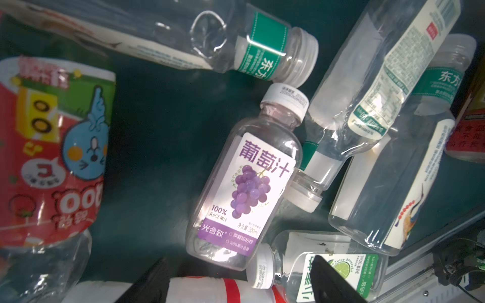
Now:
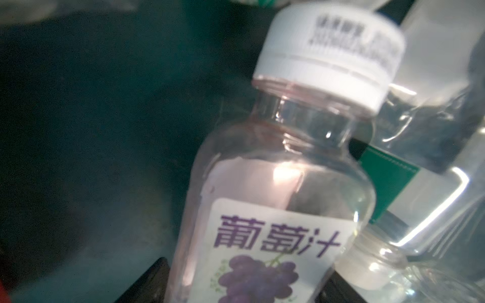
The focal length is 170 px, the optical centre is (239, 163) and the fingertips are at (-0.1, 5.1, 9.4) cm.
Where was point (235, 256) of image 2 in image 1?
[245, 165]
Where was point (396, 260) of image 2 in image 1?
[319, 193]
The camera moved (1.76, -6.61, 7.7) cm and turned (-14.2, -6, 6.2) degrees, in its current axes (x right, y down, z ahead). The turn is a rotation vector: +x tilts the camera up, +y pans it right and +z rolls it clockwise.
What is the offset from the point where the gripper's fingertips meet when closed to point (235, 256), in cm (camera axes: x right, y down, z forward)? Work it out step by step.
Same point in image 1: (245, 165)
Lens distortion: small
Corrected for the turn = (245, 165) rotated by (14.2, 6, -6.2) degrees = (261, 120)
Disparity in y = 120 - 256 = -136 px
Pixels from centre = 120 - 163 = -43 px
Depth = (focal length * move down - pixels from centre * move ahead) / disparity = (170 * (-6.61) - (-43) * 7.7) / (-136) = (-1123.7 - (-331.1)) / (-136) = -792.6 / (-136) = 5.8 cm
Right of the camera ~ -0.1 cm
Down from the camera ~ 2.9 cm
From the fingertips = (right, down, depth) - fingertips = (-0.1, 2.9, 5.8) - (-0.1, 5.1, 9.4) = (0.0, -2.2, -3.6) cm
Between the fingers? no
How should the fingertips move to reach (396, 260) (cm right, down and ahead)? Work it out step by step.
Same point in image 1: (319, 193)
Lens distortion: small
Corrected for the turn = (319, 193) rotated by (14.2, 6, -6.2) degrees = (342, 141)
Disparity in y = 141 - 260 = -119 px
Pixels from centre = 141 - 163 = -22 px
Depth = (focal length * move down - pixels from centre * move ahead) / disparity = (170 * (-6.61) - (-22) * 7.7) / (-119) = (-1123.7 - (-169.4)) / (-119) = -954.3 / (-119) = 8.0 cm
Right of the camera ~ 7.5 cm
Down from the camera ~ 4.3 cm
From the fingertips = (right, down, depth) - fingertips = (7.5, 4.3, 8.0) - (-0.1, 5.1, 9.4) = (7.6, -0.8, -1.4) cm
Between the fingers? no
